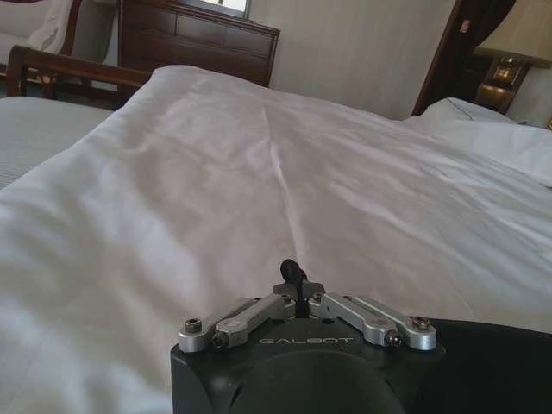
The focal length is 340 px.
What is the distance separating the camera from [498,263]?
1.359ft

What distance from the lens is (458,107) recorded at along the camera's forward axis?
128.0 centimetres

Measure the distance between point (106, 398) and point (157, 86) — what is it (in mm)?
909

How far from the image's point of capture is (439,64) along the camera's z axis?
316.0 centimetres

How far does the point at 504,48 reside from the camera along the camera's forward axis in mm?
1980

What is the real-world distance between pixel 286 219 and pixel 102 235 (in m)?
0.17

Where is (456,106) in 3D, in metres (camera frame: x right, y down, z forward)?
(0.676, -0.399, 1.283)

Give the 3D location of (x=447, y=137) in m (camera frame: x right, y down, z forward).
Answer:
(0.606, -0.266, 1.216)

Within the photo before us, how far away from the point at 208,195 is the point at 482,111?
4.308 ft

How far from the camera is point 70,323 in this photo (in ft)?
0.65

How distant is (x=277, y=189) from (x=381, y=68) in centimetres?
329.5

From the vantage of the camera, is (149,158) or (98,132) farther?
(98,132)

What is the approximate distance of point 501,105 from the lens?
85.14 inches

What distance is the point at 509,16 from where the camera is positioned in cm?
198.9

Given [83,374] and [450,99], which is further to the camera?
[450,99]

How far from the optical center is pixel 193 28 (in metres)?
2.49

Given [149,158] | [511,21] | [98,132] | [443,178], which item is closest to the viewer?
[149,158]

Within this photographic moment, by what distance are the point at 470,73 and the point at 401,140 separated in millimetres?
2842

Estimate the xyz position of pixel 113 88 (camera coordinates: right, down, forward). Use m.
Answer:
(-1.467, -1.095, 2.999)

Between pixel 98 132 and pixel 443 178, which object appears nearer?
pixel 98 132

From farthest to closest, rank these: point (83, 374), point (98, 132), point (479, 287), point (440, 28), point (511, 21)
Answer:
point (440, 28)
point (511, 21)
point (98, 132)
point (479, 287)
point (83, 374)

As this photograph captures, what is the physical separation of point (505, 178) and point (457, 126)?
20.40 inches

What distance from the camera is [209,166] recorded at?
46.7 cm
